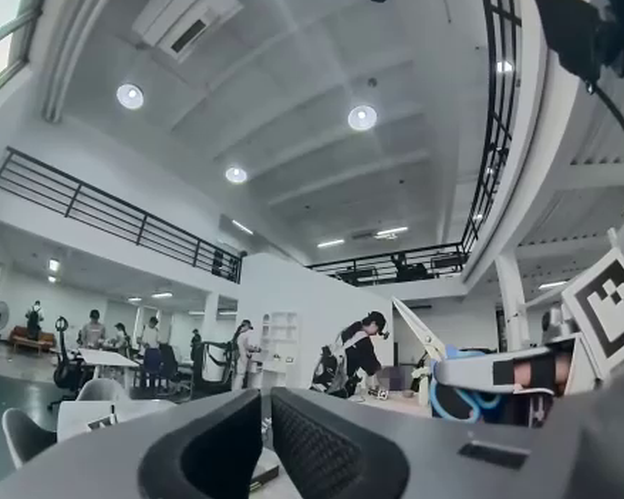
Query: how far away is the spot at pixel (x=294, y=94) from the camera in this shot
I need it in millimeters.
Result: 4150
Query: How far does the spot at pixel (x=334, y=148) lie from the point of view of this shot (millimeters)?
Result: 5512
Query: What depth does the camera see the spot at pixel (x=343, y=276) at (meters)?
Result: 6.146
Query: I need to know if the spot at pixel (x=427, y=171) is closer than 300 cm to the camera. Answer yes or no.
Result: no
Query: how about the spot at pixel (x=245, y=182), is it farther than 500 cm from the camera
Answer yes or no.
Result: yes
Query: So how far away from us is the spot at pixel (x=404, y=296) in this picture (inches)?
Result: 195.4
